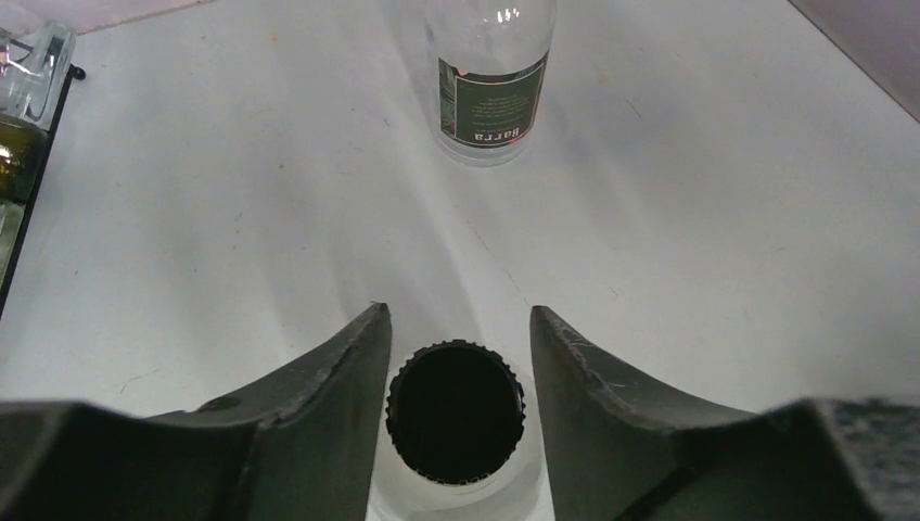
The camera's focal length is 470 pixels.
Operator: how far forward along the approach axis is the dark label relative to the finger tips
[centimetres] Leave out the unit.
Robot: 22.2
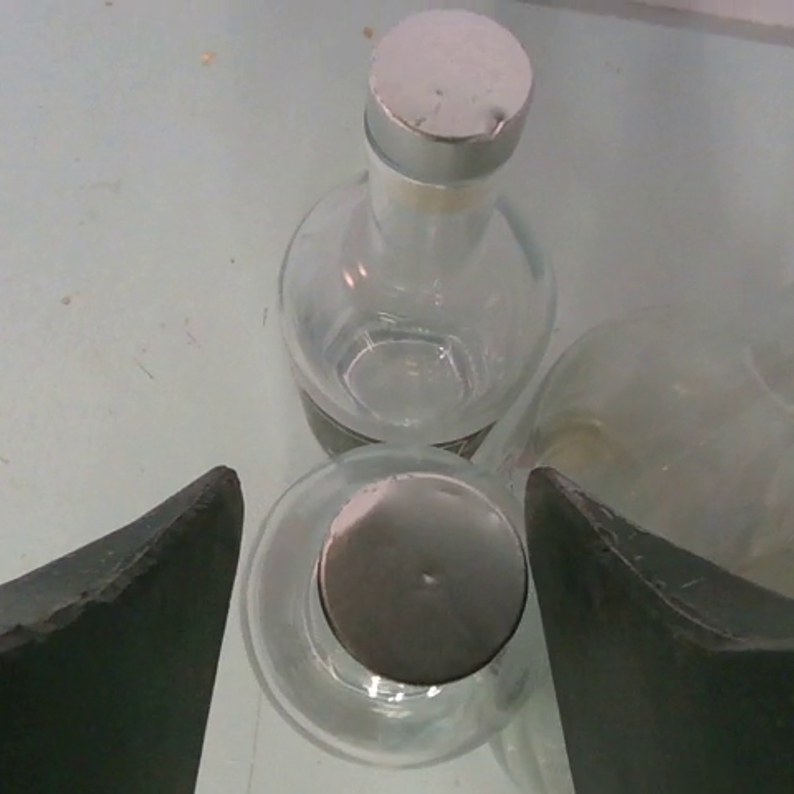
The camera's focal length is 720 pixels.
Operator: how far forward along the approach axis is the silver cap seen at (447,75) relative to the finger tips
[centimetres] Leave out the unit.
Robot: 5.2
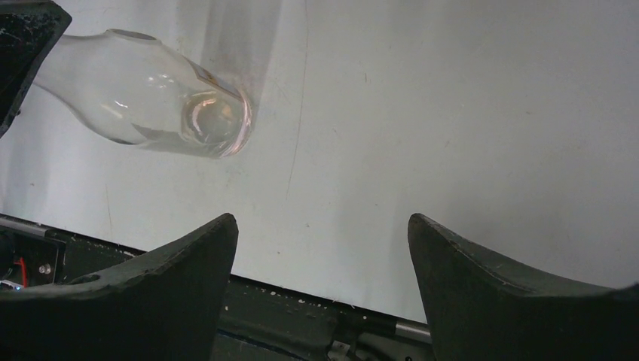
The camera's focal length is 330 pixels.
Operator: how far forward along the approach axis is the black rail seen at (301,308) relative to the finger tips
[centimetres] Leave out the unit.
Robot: 3.1
